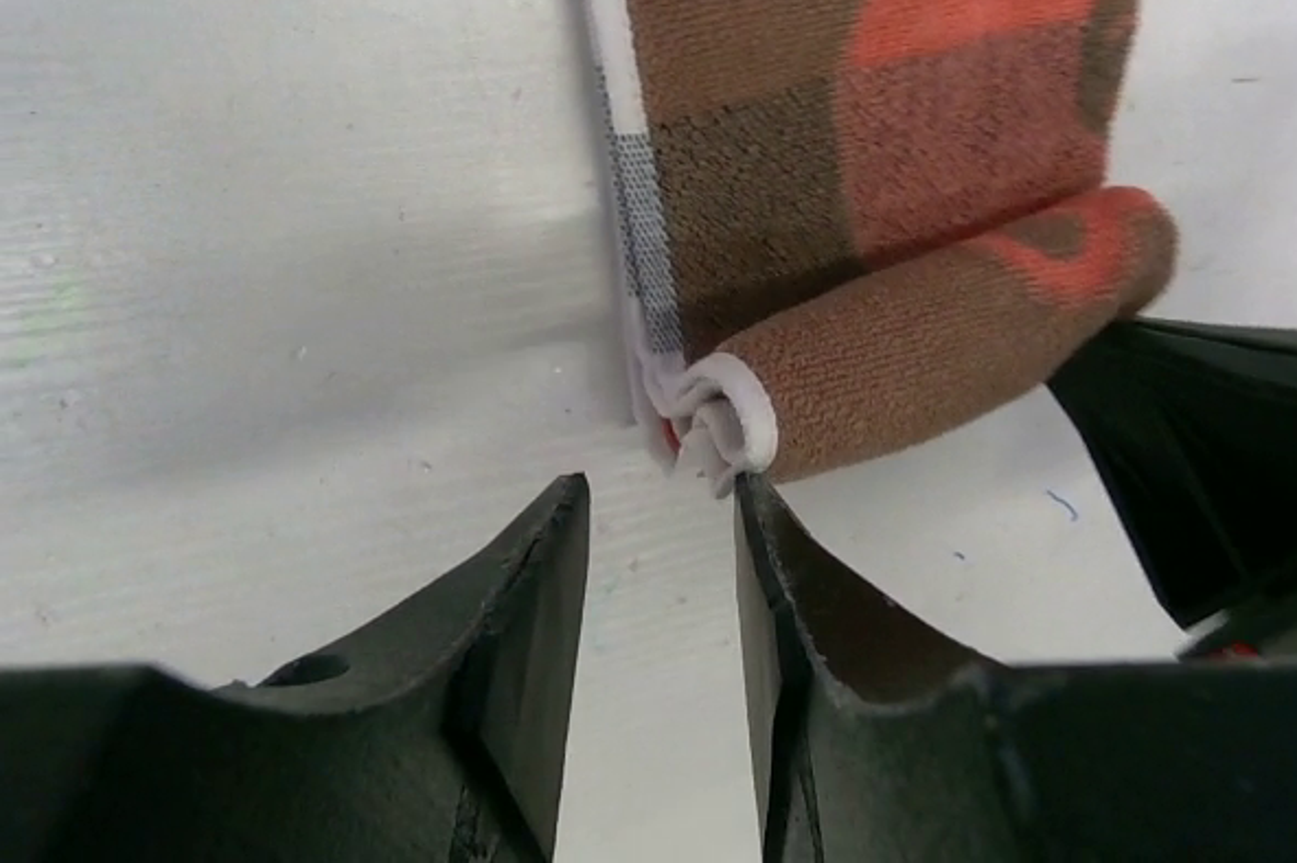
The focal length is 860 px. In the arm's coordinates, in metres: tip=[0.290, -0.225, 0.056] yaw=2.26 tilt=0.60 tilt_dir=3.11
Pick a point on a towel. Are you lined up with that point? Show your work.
Towel: pixel (864, 42)
Spot straight below the gripper: (585, 382)
Error right in the picture ~ 0.059 m
Error up in the picture ~ 0.070 m
Picture right, in the arm's axes = (cos(yaw), sin(yaw)) = (cos(2.26), sin(2.26)) = (-0.636, 0.772)
Picture up, in the arm's axes = (-sin(yaw), cos(yaw)) = (-0.772, -0.636)
Move = error right * picture right + error up * picture up = 0.059 * (-0.636, 0.772) + 0.070 * (-0.772, -0.636) = (-0.092, 0.001) m
New position = tip + move = (0.290, -0.225) + (-0.092, 0.001) = (0.198, -0.224) m
Distance to move = sqrt((-0.092)**2 + 0.001**2) = 0.092 m
Lined up (within 0.02 m)? 0.092 >= 0.02, so no
